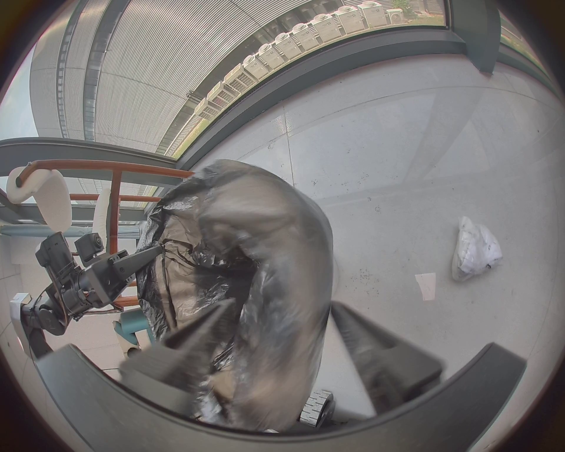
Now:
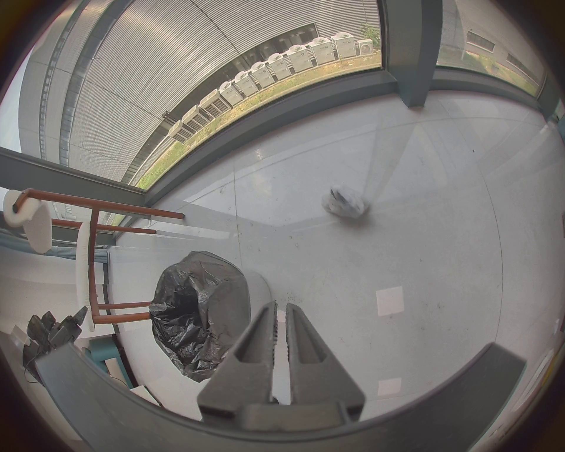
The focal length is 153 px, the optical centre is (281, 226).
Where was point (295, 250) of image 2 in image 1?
[375, 215]
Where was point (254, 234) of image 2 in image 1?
[318, 195]
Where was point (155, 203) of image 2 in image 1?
[187, 171]
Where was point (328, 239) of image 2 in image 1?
[417, 202]
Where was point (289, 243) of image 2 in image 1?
[367, 206]
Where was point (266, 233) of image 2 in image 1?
[334, 193]
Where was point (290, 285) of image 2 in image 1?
[366, 260]
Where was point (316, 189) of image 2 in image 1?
[400, 141]
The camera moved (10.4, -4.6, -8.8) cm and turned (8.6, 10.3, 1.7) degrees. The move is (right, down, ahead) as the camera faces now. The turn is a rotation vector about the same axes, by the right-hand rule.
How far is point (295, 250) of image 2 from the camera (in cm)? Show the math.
Same point in image 1: (375, 215)
Lens distortion: too large to triangulate
Depth ≈ 40.6 cm
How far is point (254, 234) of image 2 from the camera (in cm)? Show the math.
Same point in image 1: (318, 195)
Lens distortion: small
Corrected for the turn = (318, 195) rotated by (-8.6, -10.3, -1.7) degrees = (289, 218)
Parallax in x = 289 − 254 = 35 px
Pixels from centre = 289 − 281 = 8 px
Depth = (focal length × move right − pixels from centre × move ahead) ÷ parallax = (153 × 10.4 − 8 × (-8.8)) ÷ 35 = (1591.2 − (-70.4)) ÷ 35 = 1661.6 ÷ 35 = 47.5 cm
